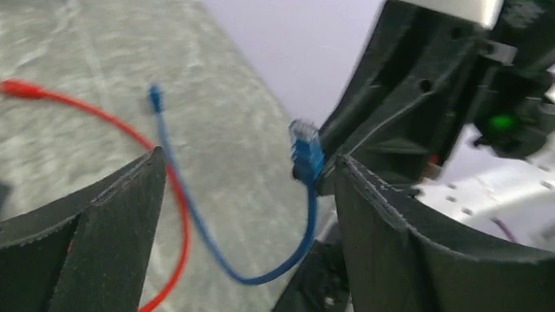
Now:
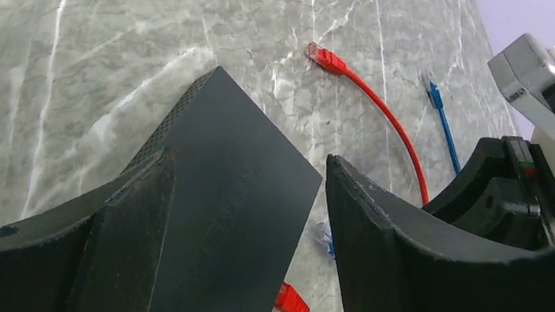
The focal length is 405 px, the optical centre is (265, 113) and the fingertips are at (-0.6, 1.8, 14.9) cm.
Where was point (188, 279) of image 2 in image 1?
out of view
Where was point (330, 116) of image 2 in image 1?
[35, 136]
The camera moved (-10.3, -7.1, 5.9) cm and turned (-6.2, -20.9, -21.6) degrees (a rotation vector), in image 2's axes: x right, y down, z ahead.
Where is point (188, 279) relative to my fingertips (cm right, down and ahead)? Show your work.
Same point in image 1: out of view, so can't triangulate
Depth by eye ≈ 17.8 cm
Right of the camera = (x − centre x) × depth ÷ focal length = (188 − 265) × 17.8 ÷ 405 = -3.4 cm
Down from the camera = (y − centre y) × depth ÷ focal length = (279 − 113) × 17.8 ÷ 405 = 7.3 cm
From the fingertips = (right, down, depth) − fingertips = (-3.4, 7.3, 17.8) − (-0.6, 1.8, 14.9) = (-2.8, 5.5, 2.9) cm
Would the fingertips close on that exact spot? no
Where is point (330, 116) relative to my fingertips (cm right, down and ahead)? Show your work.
Same point in image 1: (35, 136)
Lens distortion: small
Corrected for the turn = (35, 136) rotated by (6.2, 20.9, 21.6) degrees = (213, 42)
Disparity in x = 213 − 330 = -117 px
Pixels from centre = 213 − 265 = -52 px
Depth = (focal length × move right − pixels from centre × move ahead) ÷ disparity = (405 × (-10.3) − (-52) × 5.9) ÷ (-117) = (-4171.5 − (-306.8)) ÷ (-117) = -3864.7 ÷ (-117) = 33.0 cm
Right of the camera = (x − centre x) × depth ÷ focal length = (330 − 265) × 33.0 ÷ 405 = 5.3 cm
Down from the camera = (y − centre y) × depth ÷ focal length = (116 − 113) × 33.0 ÷ 405 = 0.2 cm
From the fingertips = (right, down, depth) − fingertips = (5.3, 0.2, 33.0) − (-0.6, 1.8, 14.9) = (5.9, -1.6, 18.1) cm
Would the fingertips close on that exact spot? no
